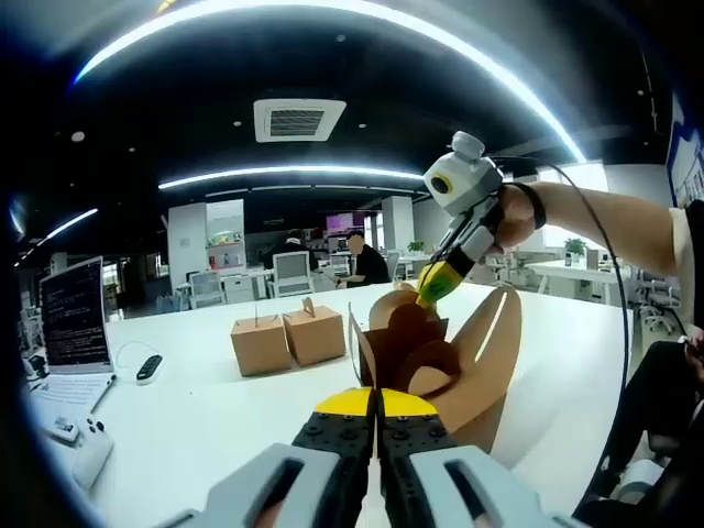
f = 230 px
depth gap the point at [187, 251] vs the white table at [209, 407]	3.64 metres.
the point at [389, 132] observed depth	2.66 metres.
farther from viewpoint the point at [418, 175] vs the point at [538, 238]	The point at [418, 175].
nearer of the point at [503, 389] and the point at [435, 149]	The point at [503, 389].
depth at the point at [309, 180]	4.54 metres.
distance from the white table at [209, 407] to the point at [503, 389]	0.41 metres.
